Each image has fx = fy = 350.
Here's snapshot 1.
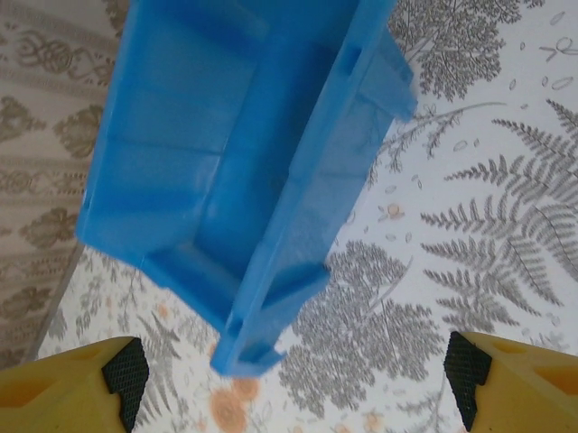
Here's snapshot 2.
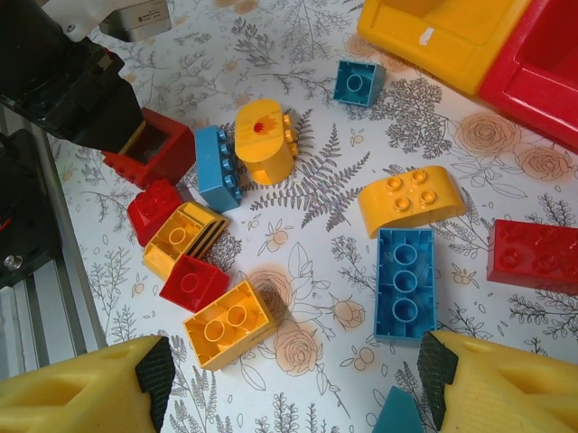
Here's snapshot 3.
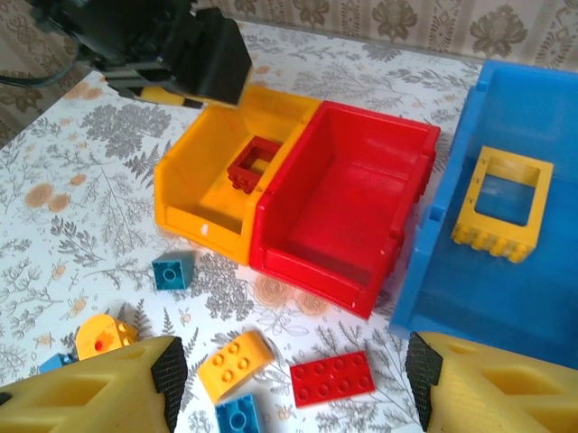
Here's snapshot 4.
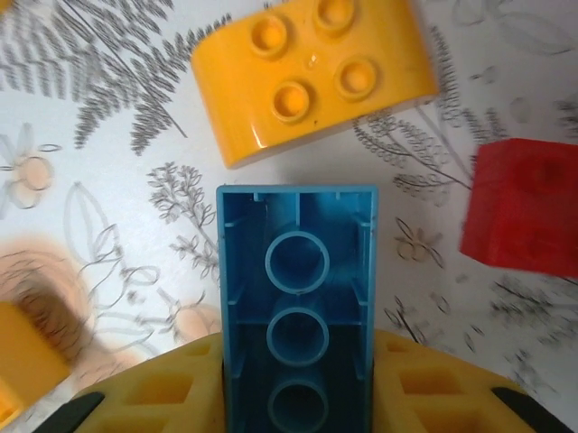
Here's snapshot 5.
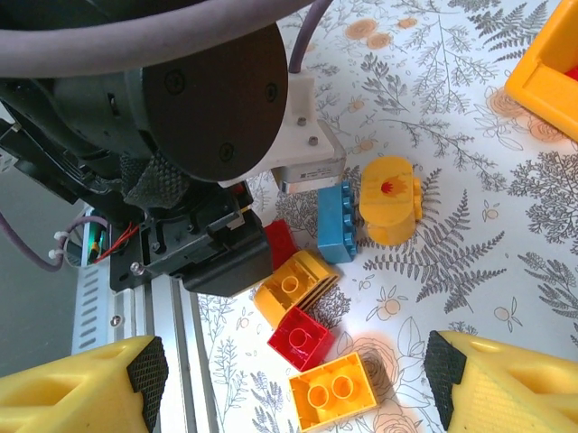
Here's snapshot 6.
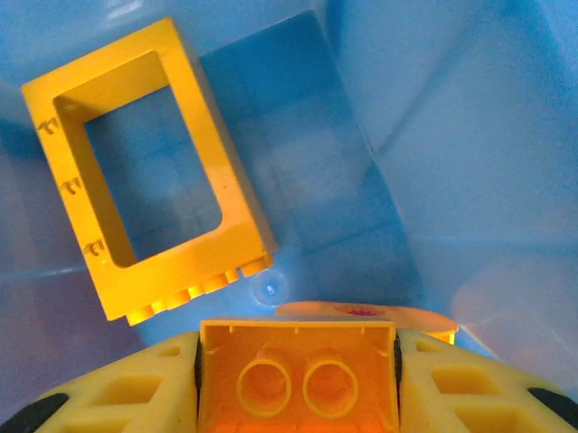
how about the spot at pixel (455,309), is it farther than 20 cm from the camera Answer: Nope
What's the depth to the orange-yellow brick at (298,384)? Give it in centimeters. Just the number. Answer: 8.0
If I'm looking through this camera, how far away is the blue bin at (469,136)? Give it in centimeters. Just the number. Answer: 7.5
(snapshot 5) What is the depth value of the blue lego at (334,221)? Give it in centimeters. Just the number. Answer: 26.2
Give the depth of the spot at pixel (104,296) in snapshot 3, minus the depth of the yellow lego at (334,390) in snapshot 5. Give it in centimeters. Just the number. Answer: 16.4
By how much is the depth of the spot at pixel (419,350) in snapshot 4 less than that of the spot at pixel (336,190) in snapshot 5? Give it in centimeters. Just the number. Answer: 19.9
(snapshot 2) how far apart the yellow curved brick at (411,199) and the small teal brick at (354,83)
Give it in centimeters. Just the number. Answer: 11.7
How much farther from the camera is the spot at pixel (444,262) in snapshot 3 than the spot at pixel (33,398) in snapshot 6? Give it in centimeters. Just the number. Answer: 23.3
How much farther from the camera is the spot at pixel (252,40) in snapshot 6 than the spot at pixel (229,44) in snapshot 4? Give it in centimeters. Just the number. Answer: 7.3
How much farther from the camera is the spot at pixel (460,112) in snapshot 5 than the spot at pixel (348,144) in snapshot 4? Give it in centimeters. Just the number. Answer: 20.9
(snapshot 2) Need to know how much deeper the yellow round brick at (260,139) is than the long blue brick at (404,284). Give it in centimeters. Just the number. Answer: 6.2
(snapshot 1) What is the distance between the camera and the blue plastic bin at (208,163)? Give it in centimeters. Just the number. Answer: 30.4
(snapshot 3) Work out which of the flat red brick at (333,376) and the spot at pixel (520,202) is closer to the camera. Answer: flat red brick at (333,376)
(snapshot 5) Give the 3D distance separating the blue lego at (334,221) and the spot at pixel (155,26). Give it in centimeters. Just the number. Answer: 20.8
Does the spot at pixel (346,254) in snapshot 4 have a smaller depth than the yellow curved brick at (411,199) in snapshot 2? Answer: Yep
